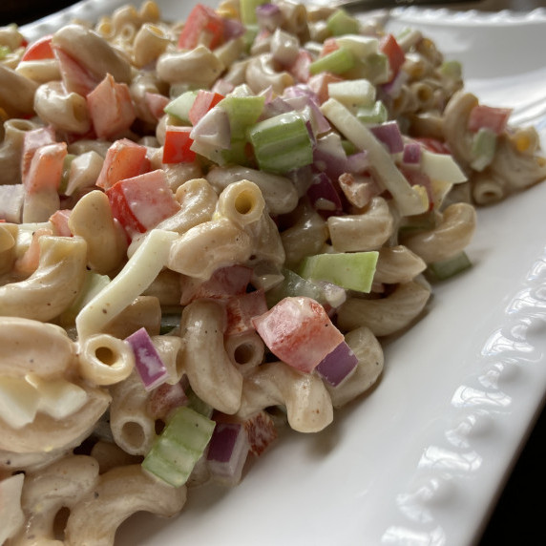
Tell me if the diced red onion @ [227, 452] is nearer to the camera than 10 centimeters. Write 1 for yes and 0 for no.
0
From where this photo was taken, how far away is the red tomato piece @ [298, 332] in cm?
approx. 21.5 centimeters
How far is the diced celery @ [342, 269] from where the picture was taken in cm?
approx. 23.3 centimeters
